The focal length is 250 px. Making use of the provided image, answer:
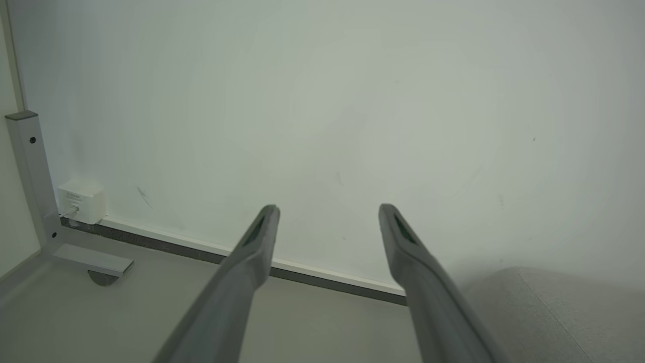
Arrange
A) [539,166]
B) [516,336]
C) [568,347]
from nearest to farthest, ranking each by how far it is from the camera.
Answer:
[568,347] < [516,336] < [539,166]

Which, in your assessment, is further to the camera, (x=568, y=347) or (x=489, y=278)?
(x=489, y=278)

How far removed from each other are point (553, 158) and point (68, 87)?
1.13 m

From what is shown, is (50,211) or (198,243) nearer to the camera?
(50,211)

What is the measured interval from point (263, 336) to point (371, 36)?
0.70 m

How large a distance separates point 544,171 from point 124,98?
1.00 metres

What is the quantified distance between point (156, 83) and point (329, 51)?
36.8 centimetres

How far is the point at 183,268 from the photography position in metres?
0.68

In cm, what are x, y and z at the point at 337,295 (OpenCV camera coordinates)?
(4.8, 31.7, 76.0)

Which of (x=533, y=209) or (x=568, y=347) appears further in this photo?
(x=533, y=209)

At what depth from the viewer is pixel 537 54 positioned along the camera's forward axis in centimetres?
47.0

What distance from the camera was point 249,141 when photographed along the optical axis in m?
0.56

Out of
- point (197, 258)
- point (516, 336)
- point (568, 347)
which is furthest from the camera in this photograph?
point (197, 258)

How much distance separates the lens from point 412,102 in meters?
0.52

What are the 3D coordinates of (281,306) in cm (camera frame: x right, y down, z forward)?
(-11.1, 31.3, 67.5)

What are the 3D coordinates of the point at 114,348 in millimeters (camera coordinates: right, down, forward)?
(-419, 314, 471)

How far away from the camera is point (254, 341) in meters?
0.57

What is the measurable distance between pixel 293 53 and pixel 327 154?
0.22 m

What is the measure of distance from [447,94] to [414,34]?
0.455 feet

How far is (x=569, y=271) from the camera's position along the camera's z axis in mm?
734

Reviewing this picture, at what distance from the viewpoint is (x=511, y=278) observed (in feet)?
1.82

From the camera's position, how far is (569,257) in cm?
70.8

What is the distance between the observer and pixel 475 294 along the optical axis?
61.2 cm
